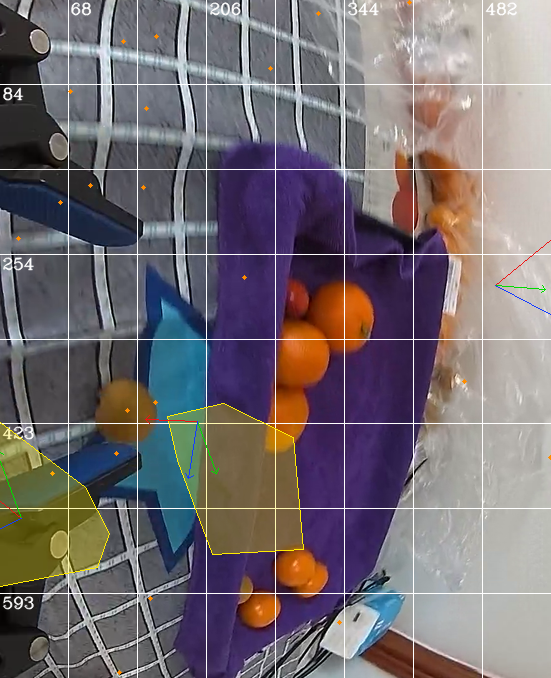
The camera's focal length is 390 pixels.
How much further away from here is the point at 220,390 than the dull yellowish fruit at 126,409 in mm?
about 41 mm

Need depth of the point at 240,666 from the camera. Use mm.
about 211 mm

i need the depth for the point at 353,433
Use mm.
about 303 mm

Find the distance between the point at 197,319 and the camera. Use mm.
about 179 mm

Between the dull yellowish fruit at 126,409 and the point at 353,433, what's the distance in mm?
about 207 mm

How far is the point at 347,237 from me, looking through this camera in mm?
about 193 mm

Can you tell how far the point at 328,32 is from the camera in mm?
about 194 mm

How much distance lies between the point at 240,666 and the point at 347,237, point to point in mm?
about 306 mm

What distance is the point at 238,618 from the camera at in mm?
about 250 mm

